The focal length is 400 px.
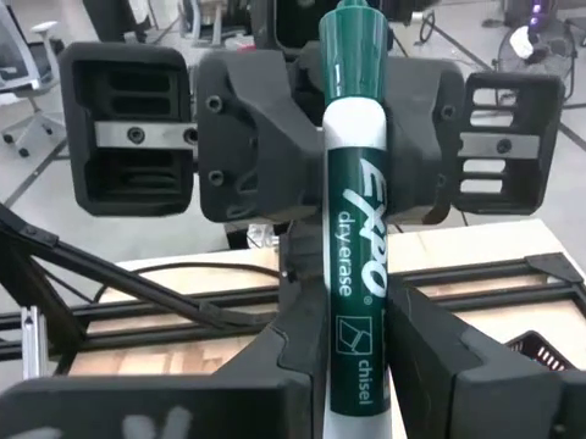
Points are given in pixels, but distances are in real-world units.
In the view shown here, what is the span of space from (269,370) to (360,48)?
0.246 feet

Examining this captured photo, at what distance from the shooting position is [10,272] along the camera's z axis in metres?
0.472

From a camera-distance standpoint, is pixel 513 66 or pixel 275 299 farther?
pixel 513 66

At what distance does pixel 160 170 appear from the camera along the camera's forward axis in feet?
0.542

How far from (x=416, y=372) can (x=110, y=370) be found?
0.576m

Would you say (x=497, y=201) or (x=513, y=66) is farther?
(x=513, y=66)

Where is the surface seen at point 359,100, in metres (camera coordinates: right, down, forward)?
(0.016, -0.028, 0.093)

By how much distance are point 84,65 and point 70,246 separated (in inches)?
15.12

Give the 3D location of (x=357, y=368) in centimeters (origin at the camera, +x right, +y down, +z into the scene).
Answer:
(1.4, 3.4, 8.8)

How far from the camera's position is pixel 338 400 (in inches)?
3.53

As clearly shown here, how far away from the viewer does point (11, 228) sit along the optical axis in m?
0.435

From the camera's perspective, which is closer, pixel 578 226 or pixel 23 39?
pixel 578 226

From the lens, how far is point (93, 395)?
0.037 m

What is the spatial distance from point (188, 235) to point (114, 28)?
2672 mm

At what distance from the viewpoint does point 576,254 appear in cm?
170.8

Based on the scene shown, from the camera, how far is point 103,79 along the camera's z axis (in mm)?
151

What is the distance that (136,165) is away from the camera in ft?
0.537

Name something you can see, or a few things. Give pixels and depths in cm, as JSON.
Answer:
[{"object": "green marker", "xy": [354, 232], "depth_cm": 9.1}]
